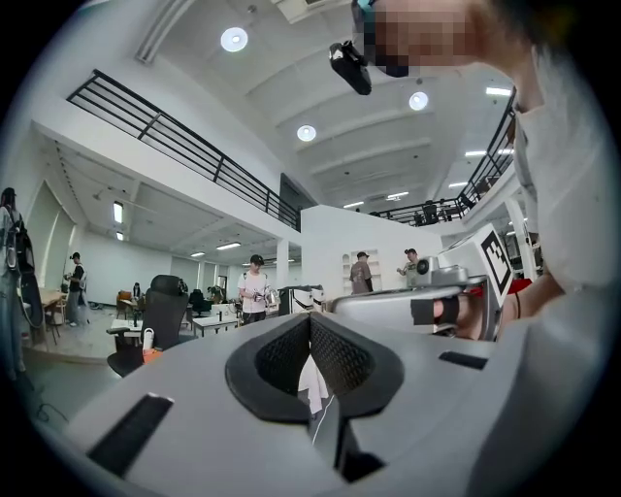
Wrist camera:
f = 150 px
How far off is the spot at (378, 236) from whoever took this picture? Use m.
about 3.763 m
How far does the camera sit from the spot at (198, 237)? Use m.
about 3.607 m
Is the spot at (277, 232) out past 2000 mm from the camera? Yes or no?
yes
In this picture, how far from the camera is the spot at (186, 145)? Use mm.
about 1806 mm
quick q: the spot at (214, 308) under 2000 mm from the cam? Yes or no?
no
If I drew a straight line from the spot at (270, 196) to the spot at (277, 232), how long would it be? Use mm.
about 1072 mm
